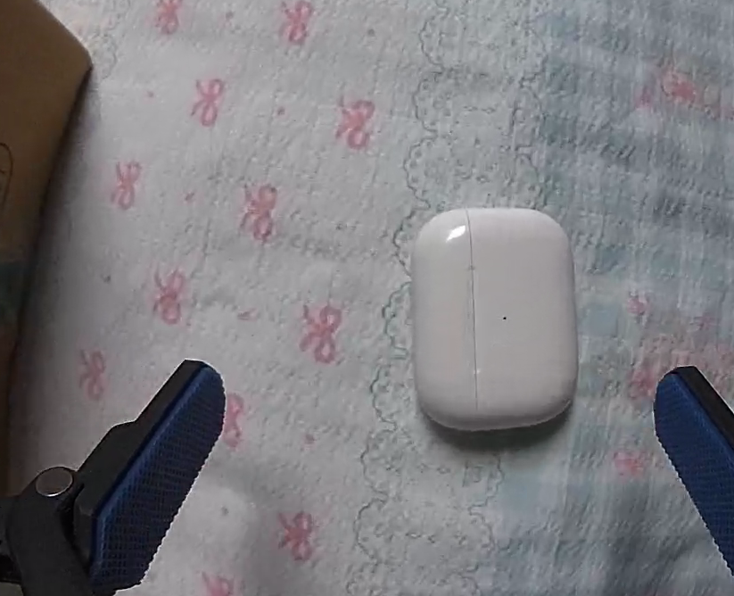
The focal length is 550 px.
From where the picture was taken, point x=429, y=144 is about 15.4 centimeters away.
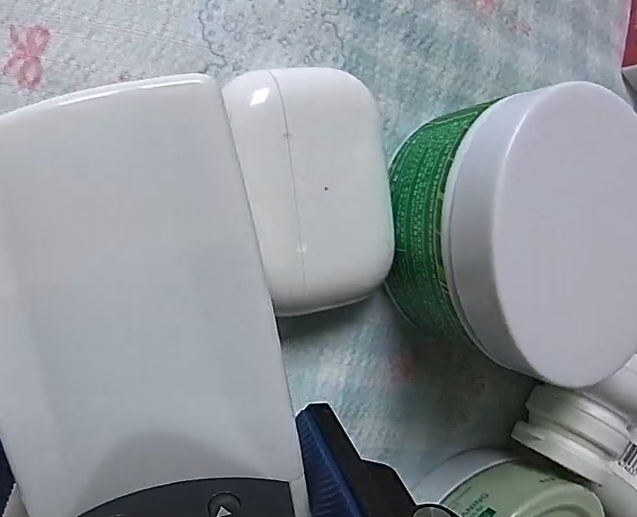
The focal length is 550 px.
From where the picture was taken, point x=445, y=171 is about 12.5 centimeters away.
